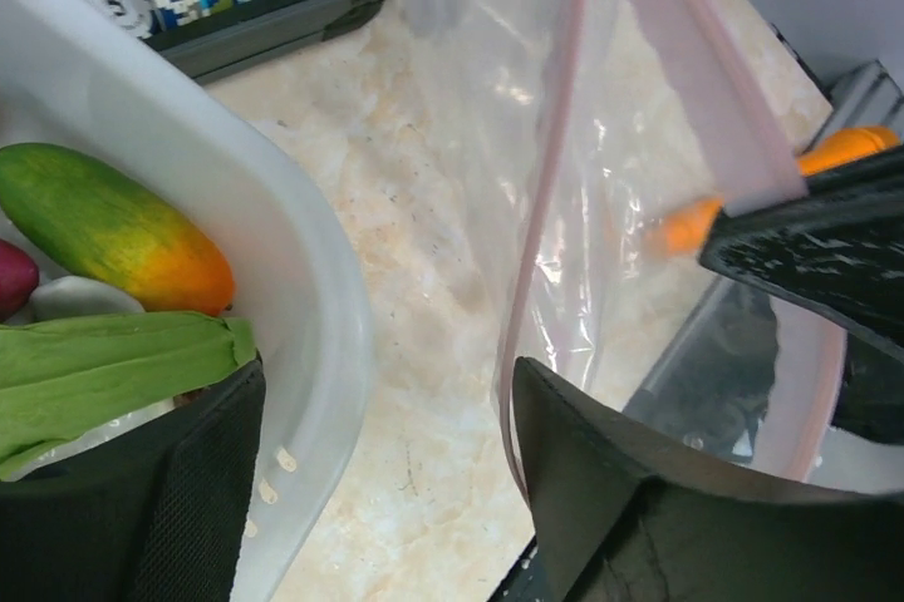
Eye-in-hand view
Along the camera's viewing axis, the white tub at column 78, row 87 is 0.207 metres out.
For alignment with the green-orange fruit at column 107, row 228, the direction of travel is left.
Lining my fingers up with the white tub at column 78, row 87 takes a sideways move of 0.121 metres left.
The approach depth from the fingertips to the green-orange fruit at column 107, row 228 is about 0.100 metres.
